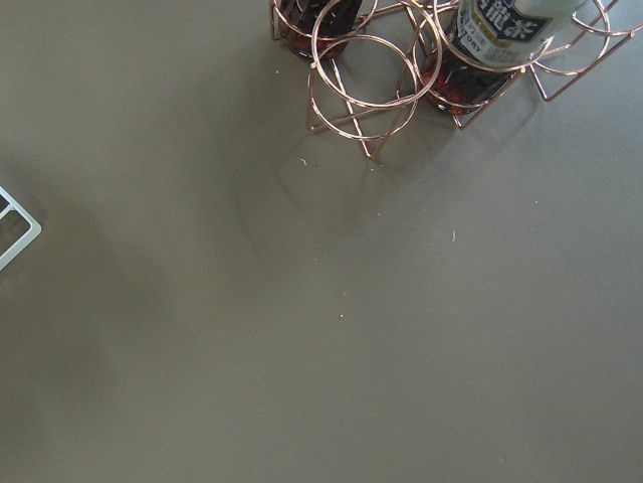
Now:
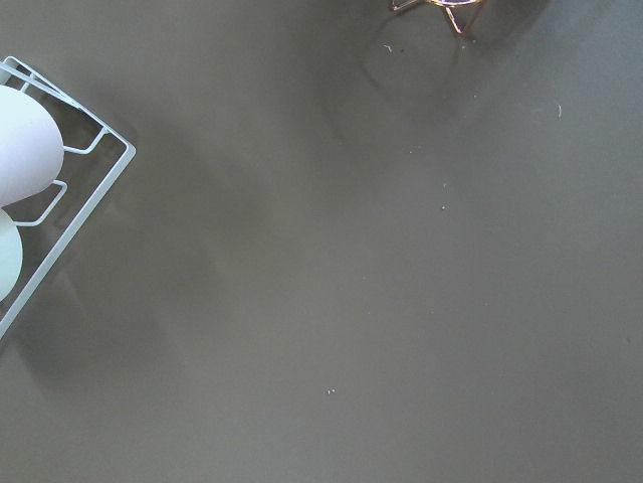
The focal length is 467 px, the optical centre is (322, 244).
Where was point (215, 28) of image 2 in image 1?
[141, 122]
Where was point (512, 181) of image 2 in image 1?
[407, 297]
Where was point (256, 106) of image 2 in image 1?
[171, 200]
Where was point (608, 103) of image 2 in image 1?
[496, 233]
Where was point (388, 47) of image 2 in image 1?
[303, 161]
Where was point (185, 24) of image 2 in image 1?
[111, 114]
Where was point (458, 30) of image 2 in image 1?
[368, 154]
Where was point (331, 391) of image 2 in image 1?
out of view
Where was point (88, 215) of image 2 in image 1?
out of view
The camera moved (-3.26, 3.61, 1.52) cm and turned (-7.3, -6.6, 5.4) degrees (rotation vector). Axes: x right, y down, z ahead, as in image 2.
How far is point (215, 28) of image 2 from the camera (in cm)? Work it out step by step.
In image 1: (141, 122)
Lens distortion: small
With the camera's turn undone = (141, 122) rotated by (7.3, 6.6, -5.4) degrees = (181, 78)
Shift in y = 78 - 28 = 50 px
Pixels from centre = 78 - 244 = -166 px
Depth = (focal length * move down - pixels from centre * move ahead) / shift = (467 * 3.61 - (-166) * 1.52) / 50 = (1685.87 - (-252.32)) / 50 = 1938.19 / 50 = 38.8 cm
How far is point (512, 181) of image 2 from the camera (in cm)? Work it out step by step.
In image 1: (407, 297)
Lens distortion: small
With the camera's turn undone = (407, 297) rotated by (7.3, 6.6, -5.4) degrees = (465, 227)
Shift in x = 465 - 512 = -47 px
Pixels from centre = 465 - 322 = 143 px
Depth = (focal length * move right - pixels from centre * move ahead) / shift = (467 * (-3.26) - 143 * 1.52) / (-47) = (-1522.42 - 217.36) / (-47) = -1739.78 / (-47) = 37.0 cm
